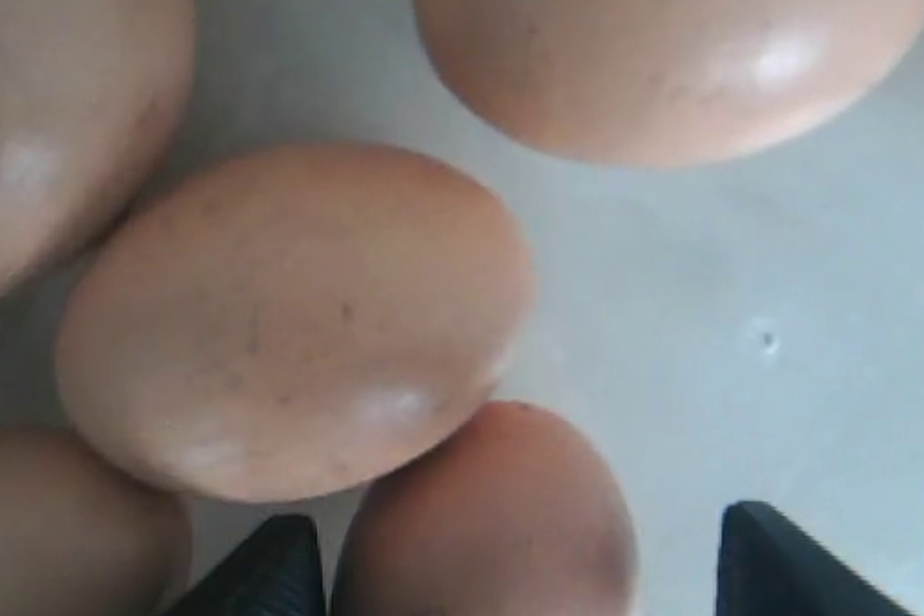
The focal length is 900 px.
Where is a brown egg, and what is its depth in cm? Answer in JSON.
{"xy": [483, 596], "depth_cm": 10.3}
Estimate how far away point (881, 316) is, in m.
0.148
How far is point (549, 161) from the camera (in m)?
0.133
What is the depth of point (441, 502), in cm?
10.9
